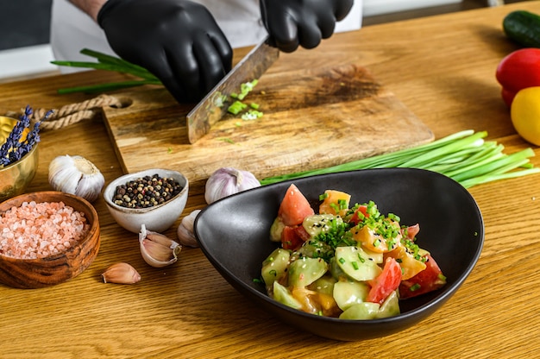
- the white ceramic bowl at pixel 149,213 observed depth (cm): 89
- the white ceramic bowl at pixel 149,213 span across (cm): 7
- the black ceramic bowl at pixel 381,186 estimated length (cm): 26
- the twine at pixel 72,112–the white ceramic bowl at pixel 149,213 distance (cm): 26
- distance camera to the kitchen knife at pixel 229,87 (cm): 106
